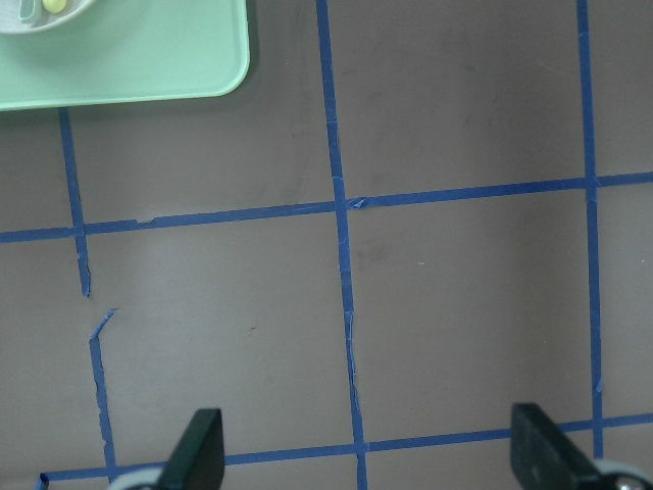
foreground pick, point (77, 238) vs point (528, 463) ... point (528, 463)
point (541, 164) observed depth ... 0.443 m
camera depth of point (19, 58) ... 0.420 m
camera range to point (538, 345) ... 0.460 m
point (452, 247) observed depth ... 0.449 m
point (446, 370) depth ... 0.460 m
